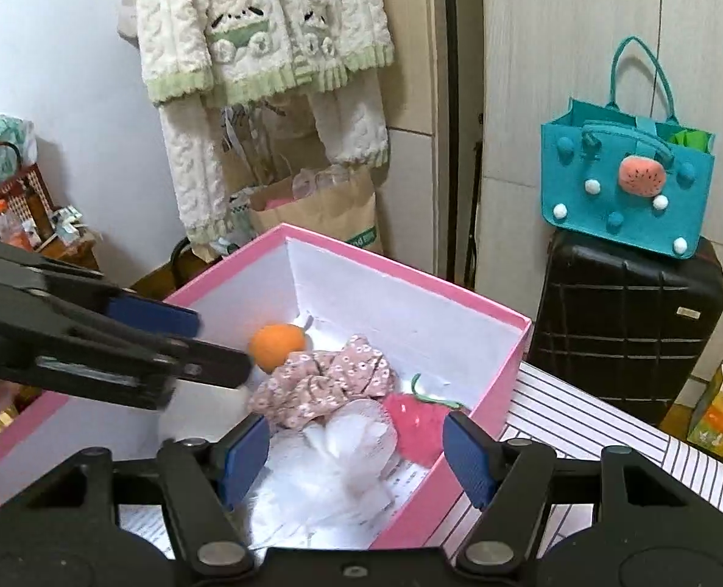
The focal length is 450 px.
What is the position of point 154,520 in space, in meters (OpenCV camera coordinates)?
(-0.143, 0.154, 0.261)

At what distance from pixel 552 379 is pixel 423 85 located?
36.24 inches

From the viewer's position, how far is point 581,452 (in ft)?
0.96

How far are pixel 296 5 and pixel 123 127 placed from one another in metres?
0.76

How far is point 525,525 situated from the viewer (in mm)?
62

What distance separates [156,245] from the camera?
149.4cm

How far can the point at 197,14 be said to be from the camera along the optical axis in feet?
2.19

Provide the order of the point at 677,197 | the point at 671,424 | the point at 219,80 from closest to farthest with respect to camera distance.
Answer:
the point at 677,197 < the point at 219,80 < the point at 671,424

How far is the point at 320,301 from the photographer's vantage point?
0.37 metres

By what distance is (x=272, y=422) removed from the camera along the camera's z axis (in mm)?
267

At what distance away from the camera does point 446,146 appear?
3.853 ft

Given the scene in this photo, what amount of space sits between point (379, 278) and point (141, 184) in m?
1.34

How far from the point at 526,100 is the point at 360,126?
45.4cm

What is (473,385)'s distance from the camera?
0.997 ft

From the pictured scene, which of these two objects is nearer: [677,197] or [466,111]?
[677,197]

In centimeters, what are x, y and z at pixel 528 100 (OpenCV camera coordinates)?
(33.9, -39.8, 82.3)

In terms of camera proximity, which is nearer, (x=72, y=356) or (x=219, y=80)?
(x=72, y=356)

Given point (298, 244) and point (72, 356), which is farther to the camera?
point (298, 244)

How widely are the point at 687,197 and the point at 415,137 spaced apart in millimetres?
731

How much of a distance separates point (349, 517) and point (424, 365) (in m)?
0.12

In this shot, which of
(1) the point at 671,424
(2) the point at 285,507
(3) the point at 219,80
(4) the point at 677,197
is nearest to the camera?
(2) the point at 285,507

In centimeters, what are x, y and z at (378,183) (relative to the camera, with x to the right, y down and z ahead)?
(5.1, -32.6, 132.0)

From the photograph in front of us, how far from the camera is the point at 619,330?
0.75 m
